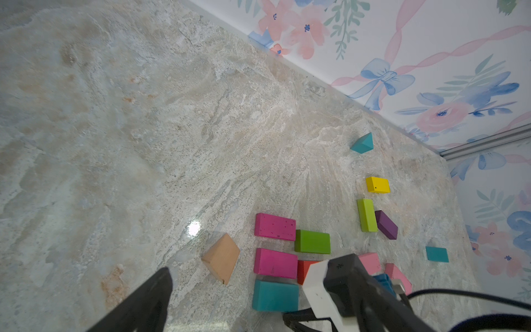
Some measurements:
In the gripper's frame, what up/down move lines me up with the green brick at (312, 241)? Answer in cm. For the arm to point straight at the green brick at (312, 241), its up/down shift in the gripper's own frame is 13.2 cm down.
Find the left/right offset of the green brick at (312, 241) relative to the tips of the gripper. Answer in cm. Taken left-right from the claw, the green brick at (312, 241) is located 7.7 cm right.
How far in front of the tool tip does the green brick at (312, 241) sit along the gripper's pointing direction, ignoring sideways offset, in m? Projected onto the approach axis, the distance from the fingertips to the green brick at (312, 241) comes to 0.142 m.
